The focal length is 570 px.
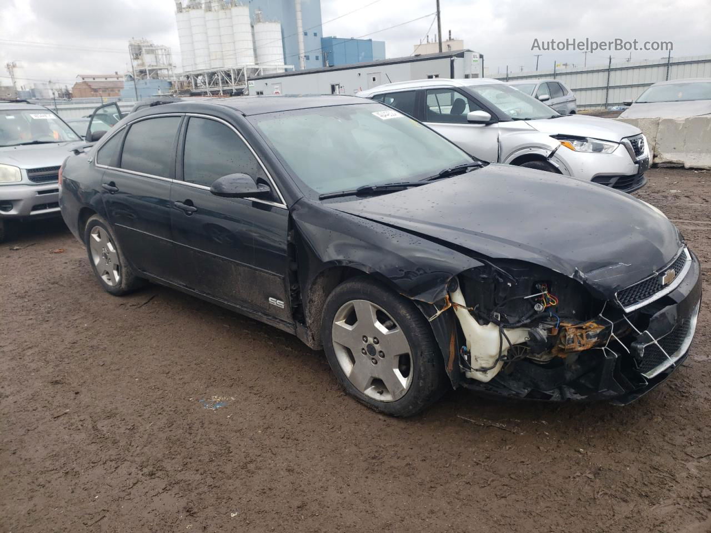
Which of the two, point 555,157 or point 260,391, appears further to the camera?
point 555,157

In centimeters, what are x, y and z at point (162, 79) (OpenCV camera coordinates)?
(-2088, -2022, 6200)

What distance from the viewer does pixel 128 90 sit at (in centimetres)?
5919

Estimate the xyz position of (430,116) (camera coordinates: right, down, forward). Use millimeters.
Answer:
(1085, -2167, 8266)

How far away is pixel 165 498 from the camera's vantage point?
2754 millimetres

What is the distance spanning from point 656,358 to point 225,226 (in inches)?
104

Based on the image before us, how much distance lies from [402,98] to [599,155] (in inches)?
118

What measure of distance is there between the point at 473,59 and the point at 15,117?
21.1m

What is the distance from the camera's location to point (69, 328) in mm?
4867

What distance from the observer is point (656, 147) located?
11.3 meters

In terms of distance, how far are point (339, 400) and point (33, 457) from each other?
1.72m

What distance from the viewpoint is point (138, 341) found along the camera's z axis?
452cm

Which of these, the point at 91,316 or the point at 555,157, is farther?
the point at 555,157

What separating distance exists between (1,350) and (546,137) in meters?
6.20

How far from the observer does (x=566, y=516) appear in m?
2.46

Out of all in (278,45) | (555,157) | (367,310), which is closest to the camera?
(367,310)

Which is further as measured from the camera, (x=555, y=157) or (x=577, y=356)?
(x=555, y=157)

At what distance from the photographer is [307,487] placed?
2.76 m

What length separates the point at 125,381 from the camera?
12.8 feet

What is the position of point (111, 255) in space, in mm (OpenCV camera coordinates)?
(-2249, -100, 5281)

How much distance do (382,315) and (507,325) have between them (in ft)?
2.31

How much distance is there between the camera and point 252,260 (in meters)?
3.71

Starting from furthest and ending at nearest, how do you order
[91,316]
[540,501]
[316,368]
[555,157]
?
1. [555,157]
2. [91,316]
3. [316,368]
4. [540,501]
